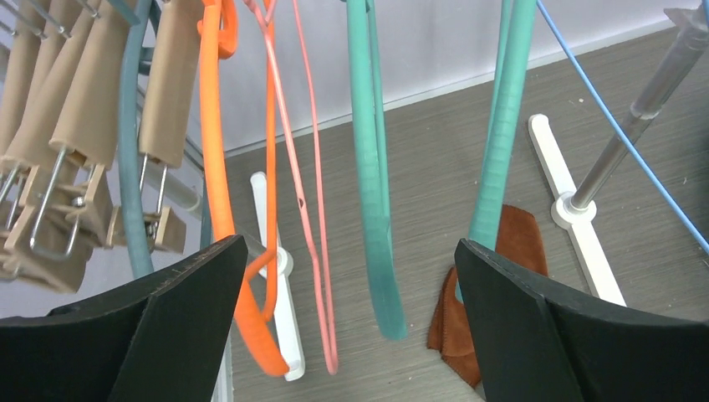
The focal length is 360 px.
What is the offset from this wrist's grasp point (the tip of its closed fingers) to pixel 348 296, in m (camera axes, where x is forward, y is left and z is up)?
(0.439, 0.007, -0.134)

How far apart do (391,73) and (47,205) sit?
2.092ft

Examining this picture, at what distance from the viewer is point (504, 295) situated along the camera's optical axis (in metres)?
0.101

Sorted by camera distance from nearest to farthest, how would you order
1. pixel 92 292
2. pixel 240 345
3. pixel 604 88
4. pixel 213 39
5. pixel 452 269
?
pixel 213 39, pixel 92 292, pixel 452 269, pixel 240 345, pixel 604 88

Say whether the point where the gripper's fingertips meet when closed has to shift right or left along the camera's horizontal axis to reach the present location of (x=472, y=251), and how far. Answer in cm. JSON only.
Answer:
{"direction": "right", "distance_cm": 4.5}

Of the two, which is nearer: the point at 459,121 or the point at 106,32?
the point at 106,32

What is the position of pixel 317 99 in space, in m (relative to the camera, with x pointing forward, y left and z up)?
(0.721, 0.074, 0.207)

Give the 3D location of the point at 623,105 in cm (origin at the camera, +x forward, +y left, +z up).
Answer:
(64.9, -48.9, 17.8)

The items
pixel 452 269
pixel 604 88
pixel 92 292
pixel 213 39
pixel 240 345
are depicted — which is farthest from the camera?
pixel 604 88

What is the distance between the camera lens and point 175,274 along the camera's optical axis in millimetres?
100

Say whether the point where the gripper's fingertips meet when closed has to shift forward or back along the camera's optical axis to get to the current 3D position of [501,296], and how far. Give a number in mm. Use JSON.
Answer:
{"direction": "back", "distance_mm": 46}

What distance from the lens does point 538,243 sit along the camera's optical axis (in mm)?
562

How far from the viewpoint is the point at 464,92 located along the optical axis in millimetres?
729

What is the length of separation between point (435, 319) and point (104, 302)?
51.4 centimetres

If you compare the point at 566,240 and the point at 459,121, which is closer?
the point at 566,240

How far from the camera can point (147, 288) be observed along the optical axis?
0.291 feet

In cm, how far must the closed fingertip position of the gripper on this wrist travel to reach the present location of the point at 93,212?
12.2

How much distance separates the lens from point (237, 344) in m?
0.587

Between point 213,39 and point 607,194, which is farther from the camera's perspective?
point 607,194

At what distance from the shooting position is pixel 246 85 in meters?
0.663

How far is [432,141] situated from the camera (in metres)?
0.691

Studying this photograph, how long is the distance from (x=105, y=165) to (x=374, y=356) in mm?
466

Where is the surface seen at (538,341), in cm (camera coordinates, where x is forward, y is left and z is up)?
(8.4, -4.3, -3.2)

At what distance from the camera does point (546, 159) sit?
0.609m

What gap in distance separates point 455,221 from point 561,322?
1.811 feet

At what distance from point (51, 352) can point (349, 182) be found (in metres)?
0.634

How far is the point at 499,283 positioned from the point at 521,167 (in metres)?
0.592
